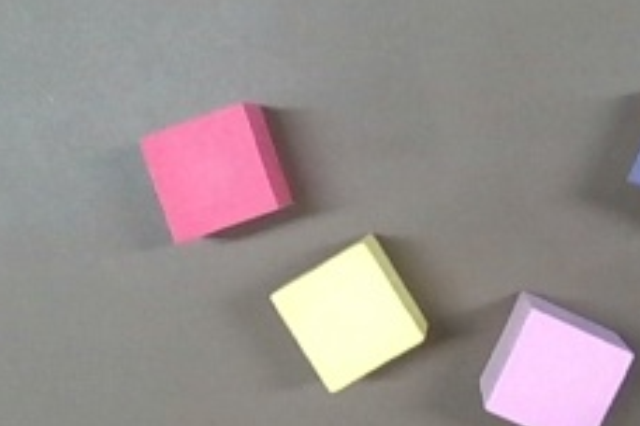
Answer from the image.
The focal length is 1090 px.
If you numbered the pink block at (554, 371) and the yellow block at (349, 309) from right to left, which would get number 1: the yellow block at (349, 309) or the pink block at (554, 371)?
=> the pink block
Which direction of camera yaw, right or left, would bring the pink block at (554, 371) closer to the middle of the image?
=> right
